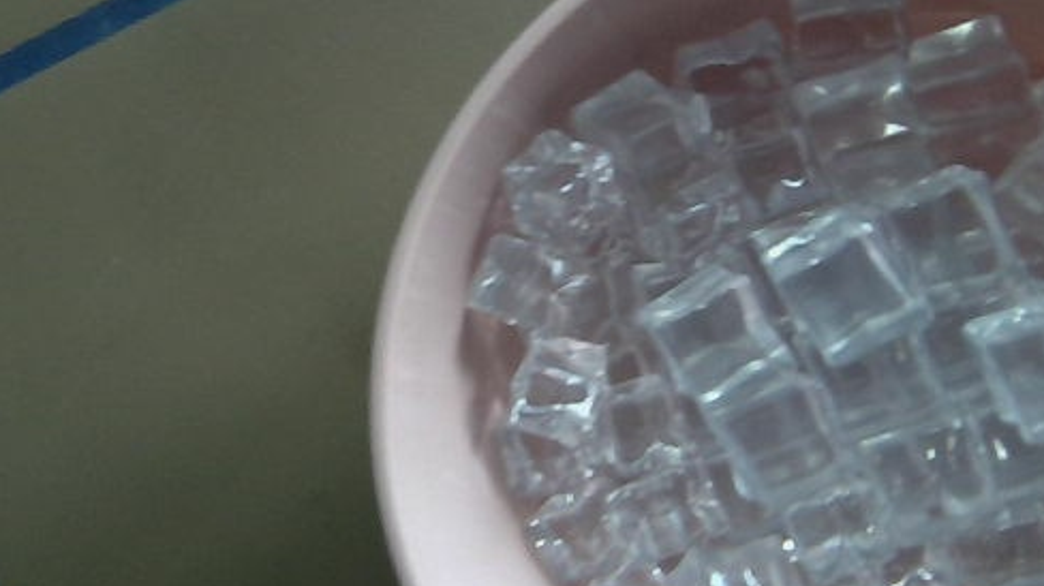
The span of the ice @ (835, 270) from edge to edge is 25 millimeters.
